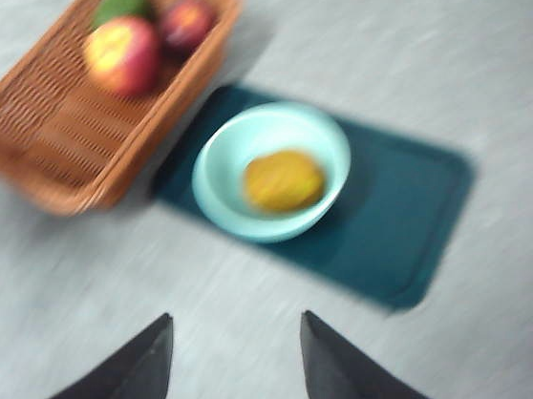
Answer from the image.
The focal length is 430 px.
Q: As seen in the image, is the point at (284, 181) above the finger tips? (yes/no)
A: yes
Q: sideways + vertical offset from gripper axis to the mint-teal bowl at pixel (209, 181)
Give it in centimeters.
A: 2.2 centimeters left; 2.7 centimeters down
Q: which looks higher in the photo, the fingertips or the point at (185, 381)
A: the fingertips
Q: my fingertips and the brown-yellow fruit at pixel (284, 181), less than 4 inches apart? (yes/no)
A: no
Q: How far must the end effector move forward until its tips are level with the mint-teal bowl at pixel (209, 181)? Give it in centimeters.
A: 24.9 centimeters
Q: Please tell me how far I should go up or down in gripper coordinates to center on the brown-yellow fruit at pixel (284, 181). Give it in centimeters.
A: 2.3 centimeters down
